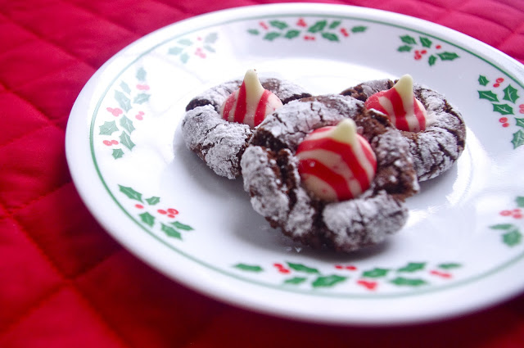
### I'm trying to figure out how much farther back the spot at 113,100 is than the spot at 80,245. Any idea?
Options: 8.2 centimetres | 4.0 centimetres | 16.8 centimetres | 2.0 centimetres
4.0 centimetres

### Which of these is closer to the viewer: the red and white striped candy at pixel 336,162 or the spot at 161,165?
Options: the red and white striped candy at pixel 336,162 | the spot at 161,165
the red and white striped candy at pixel 336,162

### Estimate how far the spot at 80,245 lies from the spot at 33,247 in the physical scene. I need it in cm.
1.4 centimetres

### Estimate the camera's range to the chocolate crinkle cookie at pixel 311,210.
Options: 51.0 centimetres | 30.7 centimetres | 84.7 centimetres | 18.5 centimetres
18.5 centimetres

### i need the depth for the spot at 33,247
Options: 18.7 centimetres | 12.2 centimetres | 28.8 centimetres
18.7 centimetres

